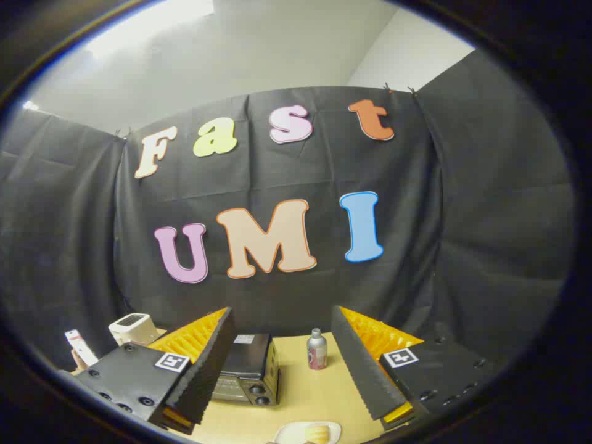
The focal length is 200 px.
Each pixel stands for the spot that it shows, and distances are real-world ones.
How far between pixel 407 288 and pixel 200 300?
3.103ft

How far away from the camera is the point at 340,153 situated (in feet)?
2.630

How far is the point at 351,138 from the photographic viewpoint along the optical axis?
0.807 metres

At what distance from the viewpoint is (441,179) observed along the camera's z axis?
0.774m

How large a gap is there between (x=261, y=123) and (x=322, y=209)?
1.775ft

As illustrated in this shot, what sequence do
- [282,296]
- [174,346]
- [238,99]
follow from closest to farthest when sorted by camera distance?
1. [174,346]
2. [282,296]
3. [238,99]

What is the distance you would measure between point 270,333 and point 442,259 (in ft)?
2.897

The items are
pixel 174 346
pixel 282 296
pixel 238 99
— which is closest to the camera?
pixel 174 346

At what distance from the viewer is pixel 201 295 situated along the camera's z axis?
0.778 meters

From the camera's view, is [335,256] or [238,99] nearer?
[335,256]

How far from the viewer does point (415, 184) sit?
0.774 meters

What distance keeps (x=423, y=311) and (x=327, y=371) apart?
60.9cm

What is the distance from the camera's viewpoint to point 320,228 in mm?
777

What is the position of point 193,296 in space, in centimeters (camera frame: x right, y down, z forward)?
(-46.4, 39.0, 77.9)

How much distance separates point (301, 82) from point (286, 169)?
750mm

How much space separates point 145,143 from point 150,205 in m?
0.465

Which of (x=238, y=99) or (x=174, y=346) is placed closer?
(x=174, y=346)

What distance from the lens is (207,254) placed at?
2.580 feet

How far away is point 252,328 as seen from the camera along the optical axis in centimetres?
76.0

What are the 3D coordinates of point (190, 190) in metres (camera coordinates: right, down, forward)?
(-0.472, -0.166, 0.812)

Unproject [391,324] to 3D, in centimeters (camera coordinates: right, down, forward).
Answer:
(45.6, 53.9, 75.6)

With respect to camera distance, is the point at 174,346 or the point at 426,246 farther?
the point at 426,246

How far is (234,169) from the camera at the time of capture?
2.655 feet
